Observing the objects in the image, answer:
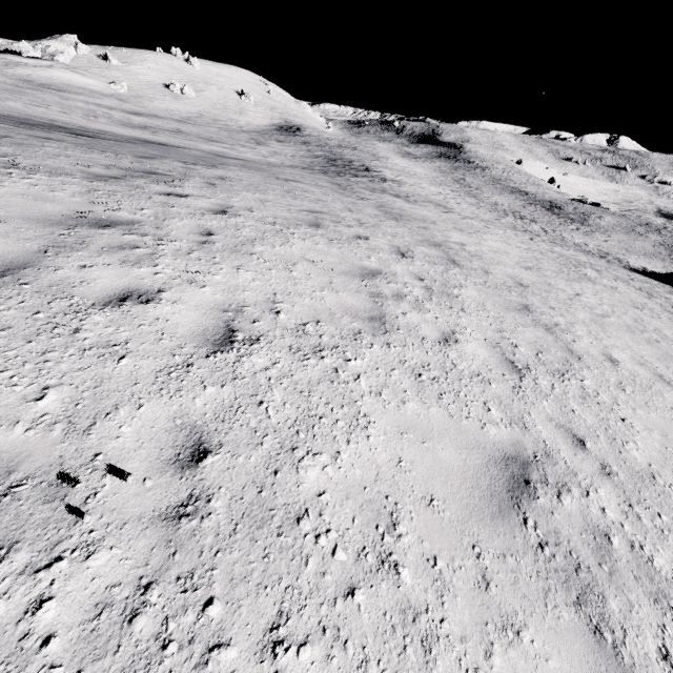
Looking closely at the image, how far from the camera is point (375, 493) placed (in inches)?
100

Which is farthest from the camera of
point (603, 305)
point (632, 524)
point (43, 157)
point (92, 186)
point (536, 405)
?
point (603, 305)

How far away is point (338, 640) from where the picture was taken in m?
1.76

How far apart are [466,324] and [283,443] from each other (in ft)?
14.3

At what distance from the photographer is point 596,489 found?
11.0ft

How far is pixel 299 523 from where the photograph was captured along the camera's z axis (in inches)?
86.3

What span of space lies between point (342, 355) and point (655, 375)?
7.04 m

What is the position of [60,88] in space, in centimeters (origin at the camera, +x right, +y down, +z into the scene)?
(-5176, -4643, 6309)

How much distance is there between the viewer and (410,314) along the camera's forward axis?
5.39m

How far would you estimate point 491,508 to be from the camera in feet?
9.07

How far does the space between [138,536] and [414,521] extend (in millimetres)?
1789

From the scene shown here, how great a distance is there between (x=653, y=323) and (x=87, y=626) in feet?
49.8

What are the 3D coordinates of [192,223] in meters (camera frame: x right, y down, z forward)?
(-2.40, -1.89, 5.62)

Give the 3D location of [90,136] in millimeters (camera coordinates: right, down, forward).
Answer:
(-10370, -8460, 14211)

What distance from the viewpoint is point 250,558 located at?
6.38 ft

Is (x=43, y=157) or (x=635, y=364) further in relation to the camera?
(x=635, y=364)

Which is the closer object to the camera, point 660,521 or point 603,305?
point 660,521

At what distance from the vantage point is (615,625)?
2281mm

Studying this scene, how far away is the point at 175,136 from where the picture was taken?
120 feet

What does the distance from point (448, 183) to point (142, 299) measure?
74.9 metres

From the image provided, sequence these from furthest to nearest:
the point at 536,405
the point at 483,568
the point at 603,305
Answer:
the point at 603,305
the point at 536,405
the point at 483,568

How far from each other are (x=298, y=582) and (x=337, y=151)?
8049 cm
